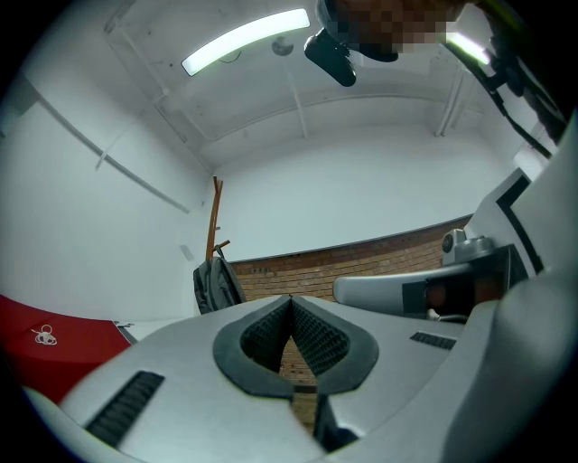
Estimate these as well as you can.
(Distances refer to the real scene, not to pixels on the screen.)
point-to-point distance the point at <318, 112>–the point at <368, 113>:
0.73 metres.
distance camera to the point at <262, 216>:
1.49 metres.
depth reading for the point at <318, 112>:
1.46 metres.
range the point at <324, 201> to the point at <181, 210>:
1.79 metres.
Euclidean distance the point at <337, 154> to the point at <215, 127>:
1.82 metres.
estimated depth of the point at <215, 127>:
1.62 metres.
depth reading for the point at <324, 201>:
1.34 metres.
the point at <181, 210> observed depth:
1.51 metres.
